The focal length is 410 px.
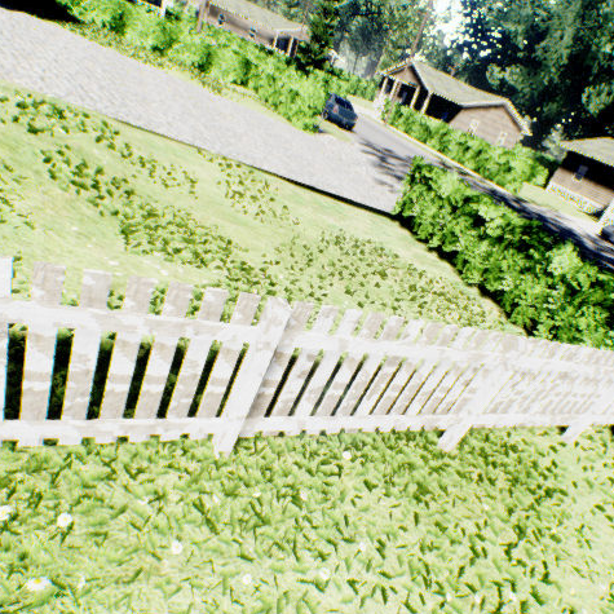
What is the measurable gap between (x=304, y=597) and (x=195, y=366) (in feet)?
5.08

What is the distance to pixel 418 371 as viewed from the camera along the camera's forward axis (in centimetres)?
342

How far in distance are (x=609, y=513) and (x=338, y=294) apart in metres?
4.44

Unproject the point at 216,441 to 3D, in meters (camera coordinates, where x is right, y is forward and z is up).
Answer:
(-0.63, 3.01, -0.95)

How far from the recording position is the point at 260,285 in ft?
18.3

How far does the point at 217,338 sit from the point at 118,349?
0.52 metres

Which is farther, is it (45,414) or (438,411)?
(438,411)

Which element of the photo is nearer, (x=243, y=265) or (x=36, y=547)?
(x=36, y=547)

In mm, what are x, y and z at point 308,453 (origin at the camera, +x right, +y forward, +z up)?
(23, 3459, -1216)

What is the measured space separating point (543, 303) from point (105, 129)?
8733 mm

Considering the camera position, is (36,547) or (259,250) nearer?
(36,547)

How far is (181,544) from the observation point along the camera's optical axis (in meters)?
2.47

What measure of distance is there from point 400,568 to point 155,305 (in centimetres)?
315

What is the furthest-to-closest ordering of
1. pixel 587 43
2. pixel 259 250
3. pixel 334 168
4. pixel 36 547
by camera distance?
pixel 587 43 → pixel 334 168 → pixel 259 250 → pixel 36 547

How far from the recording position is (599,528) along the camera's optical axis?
422 cm

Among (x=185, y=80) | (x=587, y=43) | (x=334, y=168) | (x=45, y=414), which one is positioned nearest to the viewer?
(x=45, y=414)

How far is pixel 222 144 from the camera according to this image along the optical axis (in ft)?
35.9

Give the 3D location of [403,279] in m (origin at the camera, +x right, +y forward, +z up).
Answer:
(2.04, 8.45, 0.57)

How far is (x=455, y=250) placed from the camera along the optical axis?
10.4 metres

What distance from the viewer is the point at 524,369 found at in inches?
156

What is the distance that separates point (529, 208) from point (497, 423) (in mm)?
24420

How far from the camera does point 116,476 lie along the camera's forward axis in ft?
8.86

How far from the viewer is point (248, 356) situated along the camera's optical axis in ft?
8.75
